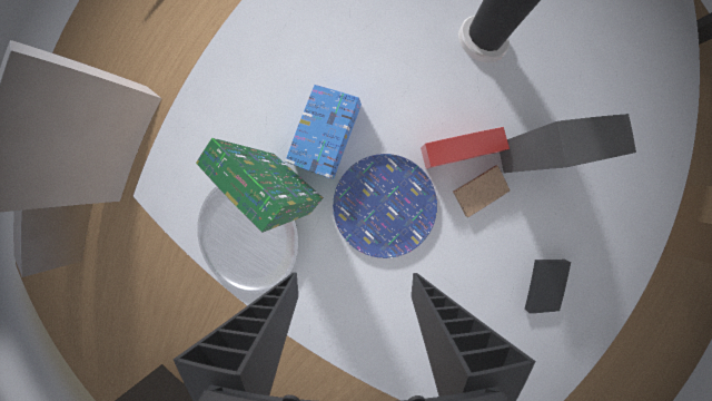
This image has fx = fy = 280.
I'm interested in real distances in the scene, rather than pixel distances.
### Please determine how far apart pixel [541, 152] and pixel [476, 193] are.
13.3 centimetres.

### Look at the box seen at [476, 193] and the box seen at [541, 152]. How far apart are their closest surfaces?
0.9 centimetres.

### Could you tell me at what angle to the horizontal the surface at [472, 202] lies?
0 degrees.

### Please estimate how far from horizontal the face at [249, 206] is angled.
0 degrees.

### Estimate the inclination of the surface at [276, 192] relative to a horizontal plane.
90 degrees.

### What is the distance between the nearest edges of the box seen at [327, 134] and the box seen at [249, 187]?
0.8 centimetres.

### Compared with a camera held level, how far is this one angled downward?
83 degrees.

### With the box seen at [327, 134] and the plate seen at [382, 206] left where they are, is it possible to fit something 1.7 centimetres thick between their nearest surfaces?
No.

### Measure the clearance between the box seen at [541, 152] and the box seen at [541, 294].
15.7 centimetres.

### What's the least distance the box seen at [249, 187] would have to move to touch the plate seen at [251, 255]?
0.6 centimetres.

